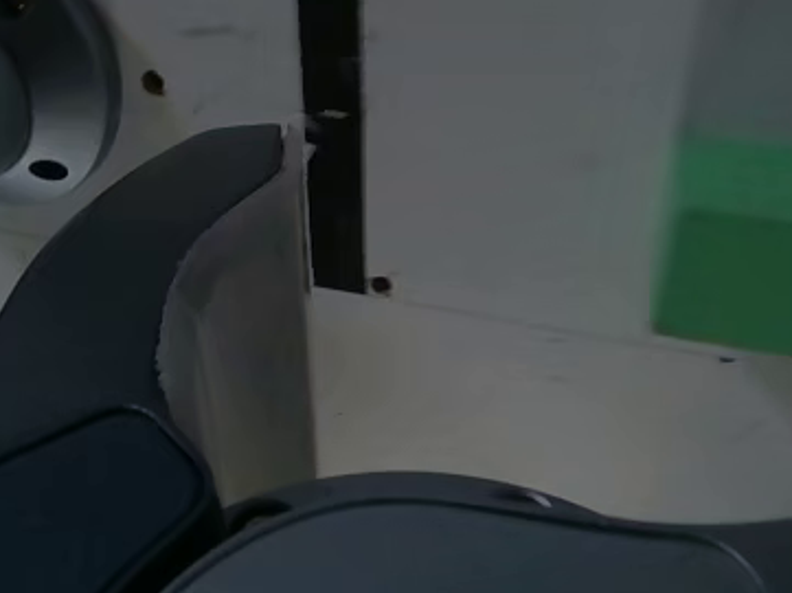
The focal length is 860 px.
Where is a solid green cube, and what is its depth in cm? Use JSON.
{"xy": [764, 220], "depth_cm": 20.1}
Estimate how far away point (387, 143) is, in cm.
26.9
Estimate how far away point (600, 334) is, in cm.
27.9
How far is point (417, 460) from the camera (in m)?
0.337
